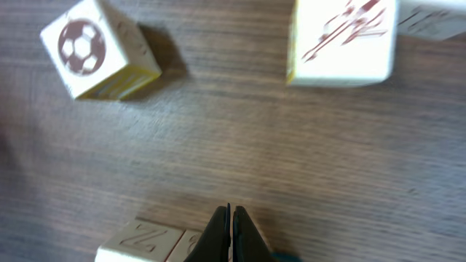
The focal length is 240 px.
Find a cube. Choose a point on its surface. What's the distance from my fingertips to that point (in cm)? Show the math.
Where the fingertips would meet: at (230, 217), depth ≈ 9.5 cm
Cube: at (95, 42), depth ≈ 9.0 cm
Ahead = object depth - fingertip depth = 9.0 - 9.5 = -0.5 cm
Right of the fingertips ≈ -5.2 cm
Down from the fingertips ≈ -6.9 cm
Distance = √(ahead² + right² + down²) = √((-0.5)² + (-5.2)² + (-6.9)²) = 8.7 cm
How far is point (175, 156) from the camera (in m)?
0.122
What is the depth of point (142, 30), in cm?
11.8
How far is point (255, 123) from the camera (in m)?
0.114
